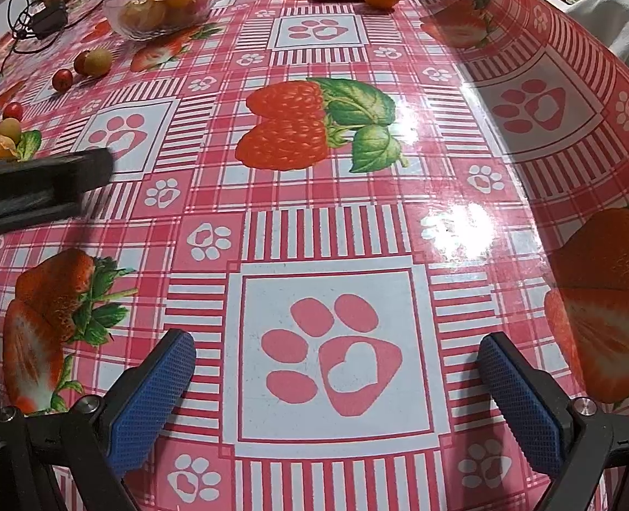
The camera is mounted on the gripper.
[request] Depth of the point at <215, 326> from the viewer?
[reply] 12.0cm
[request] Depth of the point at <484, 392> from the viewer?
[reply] 10.0cm
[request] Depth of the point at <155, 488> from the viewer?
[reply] 8.9cm
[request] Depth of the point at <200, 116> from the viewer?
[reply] 17.7cm
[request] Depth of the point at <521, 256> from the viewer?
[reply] 12.4cm
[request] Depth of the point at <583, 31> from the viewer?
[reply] 10.3cm
